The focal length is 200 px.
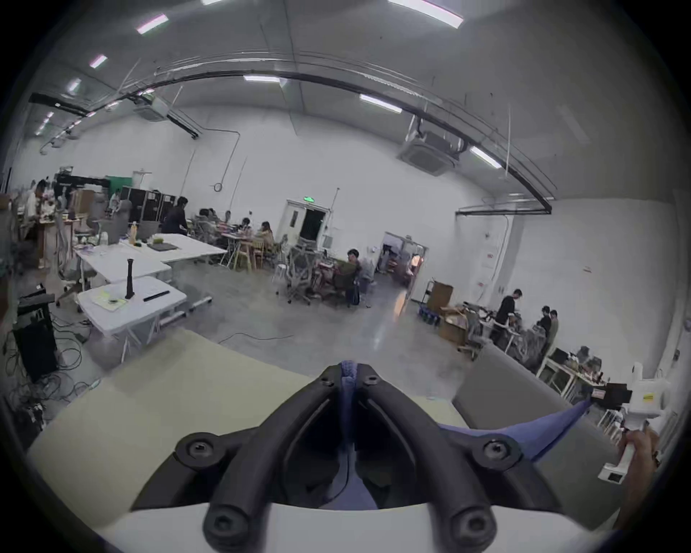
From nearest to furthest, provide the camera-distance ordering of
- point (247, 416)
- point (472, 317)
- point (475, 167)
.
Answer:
point (247, 416) → point (472, 317) → point (475, 167)

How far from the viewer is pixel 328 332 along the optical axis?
2956 millimetres

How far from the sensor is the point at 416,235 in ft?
22.875

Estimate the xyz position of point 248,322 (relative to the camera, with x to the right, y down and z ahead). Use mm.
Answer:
(-1251, 574, 2397)

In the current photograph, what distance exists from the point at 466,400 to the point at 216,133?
9.695 metres

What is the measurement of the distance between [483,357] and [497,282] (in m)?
6.881

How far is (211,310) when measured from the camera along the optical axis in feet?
7.442

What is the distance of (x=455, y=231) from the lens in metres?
7.044

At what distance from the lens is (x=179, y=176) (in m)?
5.691

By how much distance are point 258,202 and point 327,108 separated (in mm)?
3955

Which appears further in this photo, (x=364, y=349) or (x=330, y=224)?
(x=330, y=224)

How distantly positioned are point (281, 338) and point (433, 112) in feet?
18.878

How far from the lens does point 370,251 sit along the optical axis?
6.949m

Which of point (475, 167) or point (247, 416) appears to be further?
point (475, 167)

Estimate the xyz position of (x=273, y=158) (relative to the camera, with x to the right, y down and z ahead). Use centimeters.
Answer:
(-250.2, -408.3, 603.9)

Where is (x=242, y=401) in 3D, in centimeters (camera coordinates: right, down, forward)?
(-48.7, 58.2, 76.8)

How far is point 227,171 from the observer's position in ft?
19.469

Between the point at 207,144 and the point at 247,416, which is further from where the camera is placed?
the point at 207,144

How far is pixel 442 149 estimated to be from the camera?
112.17 inches

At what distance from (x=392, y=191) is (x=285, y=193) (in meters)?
3.652

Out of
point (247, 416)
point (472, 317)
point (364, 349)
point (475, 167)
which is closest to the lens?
point (247, 416)

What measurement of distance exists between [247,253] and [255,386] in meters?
3.913

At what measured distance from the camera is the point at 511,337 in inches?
137.58
